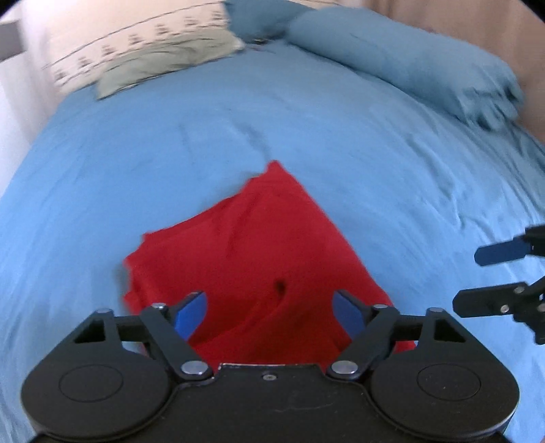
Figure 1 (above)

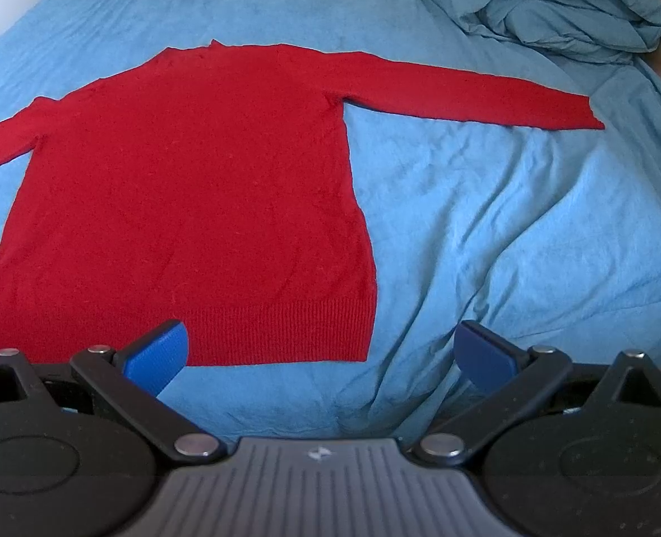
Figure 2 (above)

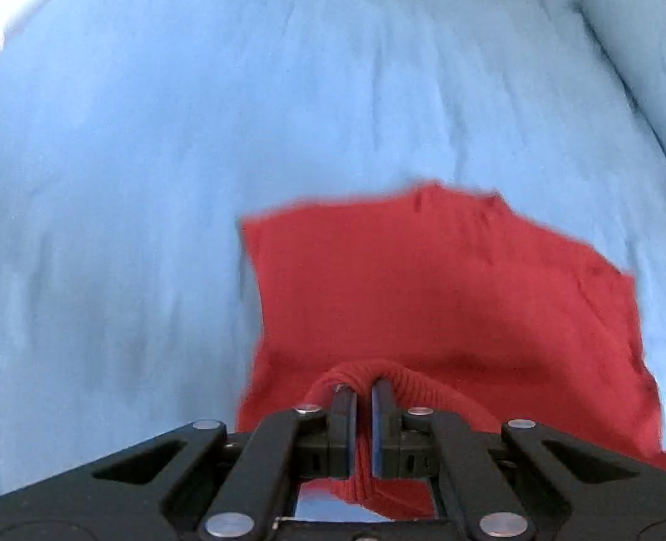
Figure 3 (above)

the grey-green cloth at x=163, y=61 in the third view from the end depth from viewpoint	75.5 cm
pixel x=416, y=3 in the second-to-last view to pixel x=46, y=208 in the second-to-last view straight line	84.0 cm
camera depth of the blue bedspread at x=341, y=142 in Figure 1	39.2 cm
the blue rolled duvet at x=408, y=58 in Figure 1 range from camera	46.0 cm
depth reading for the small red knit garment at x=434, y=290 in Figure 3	43.1 cm
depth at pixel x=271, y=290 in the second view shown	39.0 cm
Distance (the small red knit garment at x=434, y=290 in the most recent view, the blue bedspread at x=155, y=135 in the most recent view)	34.4 cm
